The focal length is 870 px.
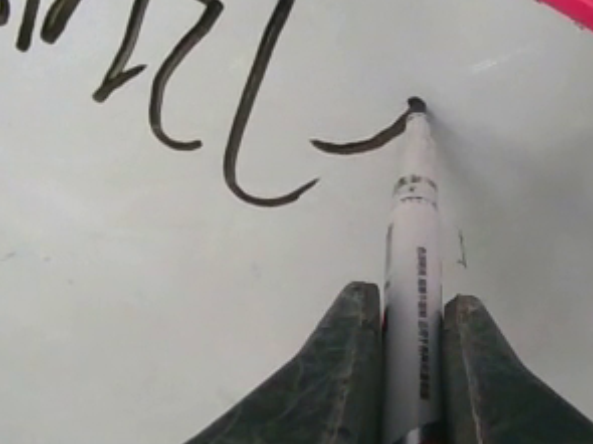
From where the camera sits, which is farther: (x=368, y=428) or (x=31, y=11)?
(x=31, y=11)

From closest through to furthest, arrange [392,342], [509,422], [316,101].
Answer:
[509,422], [392,342], [316,101]

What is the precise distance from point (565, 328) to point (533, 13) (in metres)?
0.075

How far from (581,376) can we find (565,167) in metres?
0.056

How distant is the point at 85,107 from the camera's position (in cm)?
23.3

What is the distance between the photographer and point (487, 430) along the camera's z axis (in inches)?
3.33

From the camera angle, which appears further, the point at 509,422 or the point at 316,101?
the point at 316,101

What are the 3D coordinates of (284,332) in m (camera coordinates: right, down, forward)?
(-0.002, 0.030, 0.244)

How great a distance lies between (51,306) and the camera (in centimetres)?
29.7

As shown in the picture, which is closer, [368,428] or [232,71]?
[368,428]

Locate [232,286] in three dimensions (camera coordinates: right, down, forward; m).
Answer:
(-0.016, 0.018, 0.244)

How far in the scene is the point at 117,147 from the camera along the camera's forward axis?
0.773ft

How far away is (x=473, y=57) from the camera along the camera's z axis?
0.564ft

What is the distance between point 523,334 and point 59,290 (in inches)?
6.10

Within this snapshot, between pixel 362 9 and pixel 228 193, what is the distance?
0.218ft

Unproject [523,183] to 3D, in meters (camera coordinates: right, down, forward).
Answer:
(0.049, -0.008, 0.180)

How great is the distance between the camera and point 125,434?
1.035ft

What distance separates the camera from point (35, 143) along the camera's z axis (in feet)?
0.824

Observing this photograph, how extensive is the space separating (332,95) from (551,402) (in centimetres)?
11.3

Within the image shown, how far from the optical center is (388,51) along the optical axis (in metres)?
0.180

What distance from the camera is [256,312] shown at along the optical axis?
0.246 metres

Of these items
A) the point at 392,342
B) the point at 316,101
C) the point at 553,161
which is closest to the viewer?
the point at 392,342

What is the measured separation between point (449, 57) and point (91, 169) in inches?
4.46
